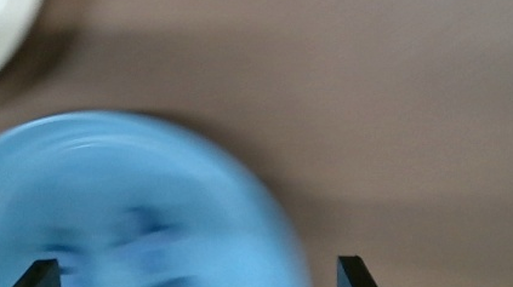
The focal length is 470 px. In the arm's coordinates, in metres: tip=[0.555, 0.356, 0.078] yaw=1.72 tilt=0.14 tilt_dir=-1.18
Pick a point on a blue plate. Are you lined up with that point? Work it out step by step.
Blue plate: pixel (175, 248)
Spot straight below the gripper: (227, 191)
Gap right in the picture ~ -0.028 m
Gap up in the picture ~ -0.034 m
Picture right, in the arm's axes = (cos(yaw), sin(yaw)) = (cos(1.72), sin(1.72)) = (-0.149, 0.989)
Picture up, in the arm's axes = (-sin(yaw), cos(yaw)) = (-0.989, -0.149)
Move = gap right * picture right + gap up * picture up = -0.028 * (-0.149, 0.989) + (-0.034) * (-0.989, -0.149) = (0.038, -0.023) m
Goal = tip + move = (0.555, 0.356) + (0.038, -0.023) = (0.593, 0.333) m
Length of the move = sqrt(0.038**2 + (-0.023)**2) = 0.044 m
Lined up (within 0.02 m)? 0.044 >= 0.02, so no
